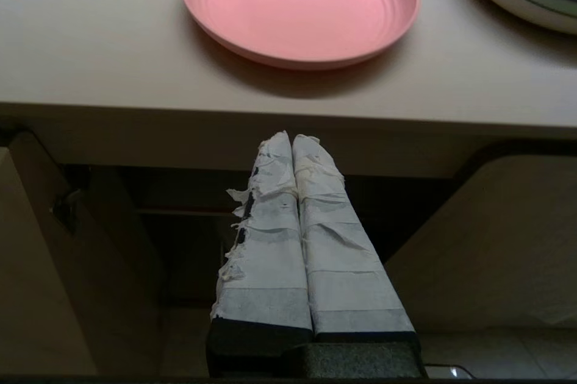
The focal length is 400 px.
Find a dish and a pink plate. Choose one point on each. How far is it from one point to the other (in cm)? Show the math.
Dish: at (521, 7), depth ≈ 32.2 cm
Pink plate: at (307, 8), depth ≈ 33.4 cm
Gap across the image ≈ 17.6 cm
Depth gap = 33.4 - 32.2 = 1.2 cm
Straight-line distance = √(gap across the image² + depth gap²) = √(17.6² + 1.2²) = 17.6 cm
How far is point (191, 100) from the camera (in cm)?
27.9
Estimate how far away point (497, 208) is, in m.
0.40
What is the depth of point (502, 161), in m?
0.33
